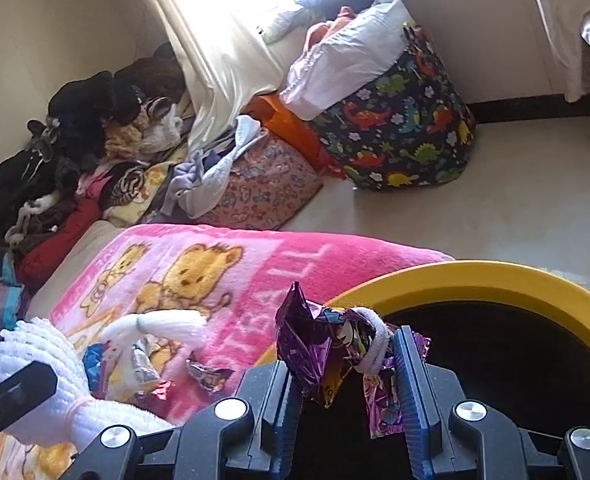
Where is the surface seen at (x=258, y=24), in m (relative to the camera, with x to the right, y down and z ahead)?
(-0.210, -1.037, 1.650)

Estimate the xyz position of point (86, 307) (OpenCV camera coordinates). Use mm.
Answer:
(-458, 143, 735)

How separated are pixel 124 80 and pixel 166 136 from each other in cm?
39.1

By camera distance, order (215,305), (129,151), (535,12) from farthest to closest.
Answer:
(129,151), (535,12), (215,305)

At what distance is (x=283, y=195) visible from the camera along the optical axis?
157.4 cm

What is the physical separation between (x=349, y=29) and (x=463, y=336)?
1.048 m

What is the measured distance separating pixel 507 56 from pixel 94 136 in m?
1.803

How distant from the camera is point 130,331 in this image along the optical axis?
385 mm

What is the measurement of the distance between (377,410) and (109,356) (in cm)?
38.1

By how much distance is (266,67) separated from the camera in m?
1.679

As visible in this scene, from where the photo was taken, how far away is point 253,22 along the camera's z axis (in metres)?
1.616

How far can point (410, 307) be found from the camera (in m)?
0.256

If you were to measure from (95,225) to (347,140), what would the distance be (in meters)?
1.151

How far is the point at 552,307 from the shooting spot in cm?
18.5

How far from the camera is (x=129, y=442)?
0.226 ft

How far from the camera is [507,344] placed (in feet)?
0.734

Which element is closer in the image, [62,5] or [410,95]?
[410,95]

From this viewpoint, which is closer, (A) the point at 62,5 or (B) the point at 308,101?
(B) the point at 308,101

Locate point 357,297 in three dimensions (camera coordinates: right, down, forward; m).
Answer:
(0.044, 0.042, 0.271)

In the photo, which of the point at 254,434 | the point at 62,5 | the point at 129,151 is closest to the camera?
the point at 254,434

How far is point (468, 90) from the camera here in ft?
4.124

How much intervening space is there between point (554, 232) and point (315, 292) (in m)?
0.781

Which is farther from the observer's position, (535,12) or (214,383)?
(535,12)
